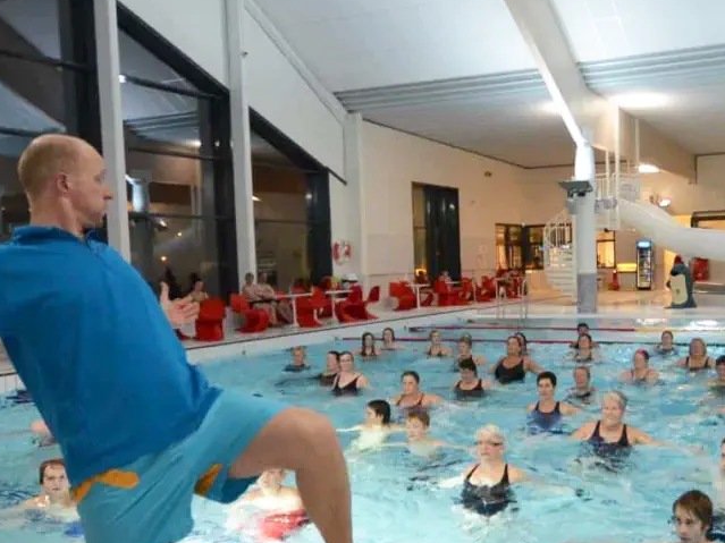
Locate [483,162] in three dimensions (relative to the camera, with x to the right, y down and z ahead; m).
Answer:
(3.35, -2.92, 25.57)

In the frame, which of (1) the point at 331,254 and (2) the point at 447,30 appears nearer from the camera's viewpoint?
(2) the point at 447,30

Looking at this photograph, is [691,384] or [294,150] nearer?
[691,384]

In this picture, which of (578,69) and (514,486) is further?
(578,69)

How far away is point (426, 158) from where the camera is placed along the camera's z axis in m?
22.5

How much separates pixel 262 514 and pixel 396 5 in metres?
11.9

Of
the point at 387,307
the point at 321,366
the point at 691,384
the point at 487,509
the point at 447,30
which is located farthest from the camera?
the point at 387,307

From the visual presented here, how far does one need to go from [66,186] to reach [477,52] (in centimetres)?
1504

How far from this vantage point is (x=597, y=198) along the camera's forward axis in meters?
17.8

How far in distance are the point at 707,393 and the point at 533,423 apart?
219 centimetres

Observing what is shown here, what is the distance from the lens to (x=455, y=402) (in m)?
8.89

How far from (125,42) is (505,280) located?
10.3 m

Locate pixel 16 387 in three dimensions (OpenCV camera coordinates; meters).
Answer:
(-3.62, 1.27, 10.63)

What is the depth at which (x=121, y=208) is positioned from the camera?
14390 millimetres

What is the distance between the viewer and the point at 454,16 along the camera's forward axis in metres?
15.6

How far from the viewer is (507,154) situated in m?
25.7

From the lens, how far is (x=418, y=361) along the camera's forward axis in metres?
12.6

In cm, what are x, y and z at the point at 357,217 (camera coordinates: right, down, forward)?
(-2, -110, 1996)

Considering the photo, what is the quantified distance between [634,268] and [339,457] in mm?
25680

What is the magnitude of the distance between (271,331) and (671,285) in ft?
24.8

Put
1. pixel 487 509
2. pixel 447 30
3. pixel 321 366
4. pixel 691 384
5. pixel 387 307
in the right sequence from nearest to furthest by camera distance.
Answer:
pixel 487 509, pixel 691 384, pixel 321 366, pixel 447 30, pixel 387 307

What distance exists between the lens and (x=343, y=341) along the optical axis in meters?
14.0

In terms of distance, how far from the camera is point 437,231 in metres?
23.8
